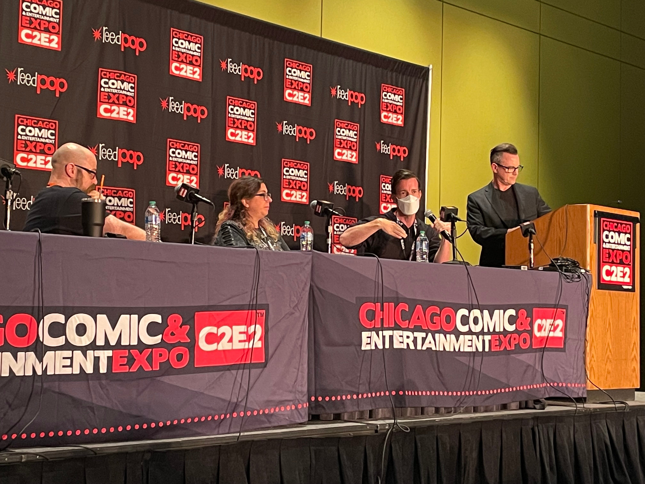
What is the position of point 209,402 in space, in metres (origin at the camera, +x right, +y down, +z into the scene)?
(-0.37, 0.53, 2.48)

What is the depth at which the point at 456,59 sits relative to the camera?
6.11 meters

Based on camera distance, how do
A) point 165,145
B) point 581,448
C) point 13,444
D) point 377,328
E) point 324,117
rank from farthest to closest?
1. point 324,117
2. point 165,145
3. point 581,448
4. point 377,328
5. point 13,444

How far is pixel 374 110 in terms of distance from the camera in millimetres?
5391

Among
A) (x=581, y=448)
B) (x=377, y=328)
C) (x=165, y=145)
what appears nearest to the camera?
(x=377, y=328)

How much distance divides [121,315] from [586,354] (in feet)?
7.88

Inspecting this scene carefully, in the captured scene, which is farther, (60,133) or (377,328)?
(60,133)

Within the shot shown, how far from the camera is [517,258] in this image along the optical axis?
4113 mm

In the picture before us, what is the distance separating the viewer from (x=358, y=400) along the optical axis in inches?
112

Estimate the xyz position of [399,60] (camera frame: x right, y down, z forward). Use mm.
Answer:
(577, -1352, 5574)

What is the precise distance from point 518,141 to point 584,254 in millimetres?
2835

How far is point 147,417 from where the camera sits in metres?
2.33

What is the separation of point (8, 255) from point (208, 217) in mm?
2399

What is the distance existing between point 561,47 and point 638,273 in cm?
337

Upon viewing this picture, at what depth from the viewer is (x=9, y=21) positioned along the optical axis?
3.76 m

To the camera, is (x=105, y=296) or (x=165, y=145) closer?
(x=105, y=296)

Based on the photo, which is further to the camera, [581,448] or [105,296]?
[581,448]

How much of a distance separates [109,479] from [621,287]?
2.83 metres

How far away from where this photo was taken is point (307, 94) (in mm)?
5055

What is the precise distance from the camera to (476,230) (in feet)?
14.5

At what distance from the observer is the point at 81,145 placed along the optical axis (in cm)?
401

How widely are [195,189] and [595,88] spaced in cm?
499

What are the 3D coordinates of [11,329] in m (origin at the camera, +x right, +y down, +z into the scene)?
(-0.88, 0.25, 2.10)
